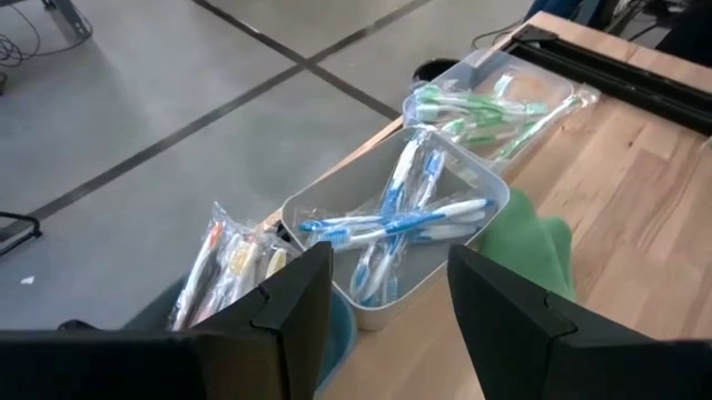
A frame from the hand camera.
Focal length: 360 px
Distance from the end of the fingers to the green cloth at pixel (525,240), please. About 12.6 in from the green cloth.
